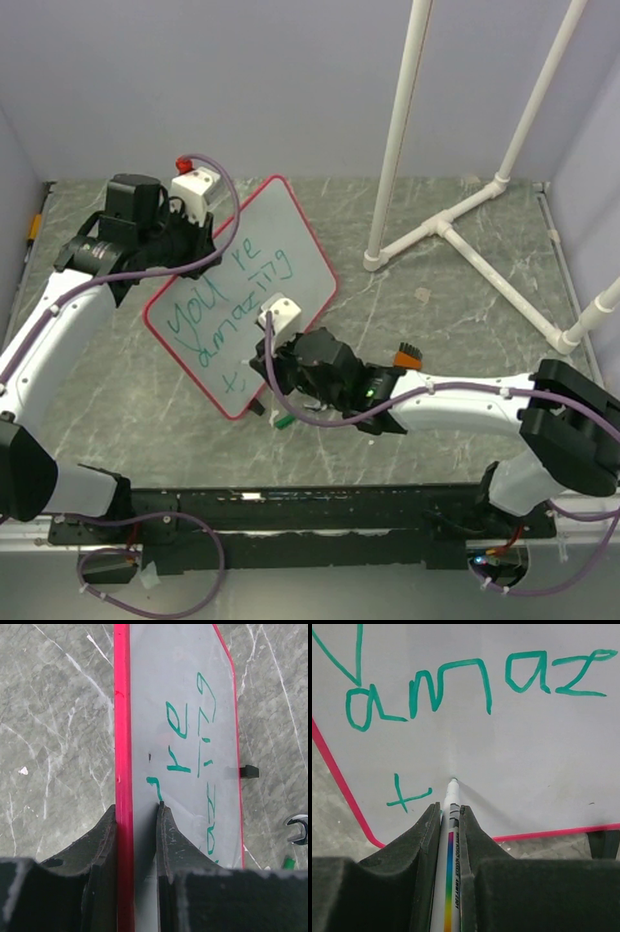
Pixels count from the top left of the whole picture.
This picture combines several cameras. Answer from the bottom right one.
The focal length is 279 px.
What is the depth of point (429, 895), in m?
0.091
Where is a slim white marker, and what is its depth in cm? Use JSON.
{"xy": [448, 848], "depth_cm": 11.3}
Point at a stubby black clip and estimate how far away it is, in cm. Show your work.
Position in the image: (604, 842)
Endpoints: (589, 844), (619, 844)
Size in pixels = 619 - 589 = 30 px
Physical size ≈ 2.6 cm
Depth = focal length · physical size / size in pixels = 279 · 2.6 / 30 = 24.2 cm
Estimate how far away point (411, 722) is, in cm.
16.8
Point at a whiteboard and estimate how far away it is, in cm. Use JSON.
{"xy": [569, 751], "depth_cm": 18.7}
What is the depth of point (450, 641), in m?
0.139
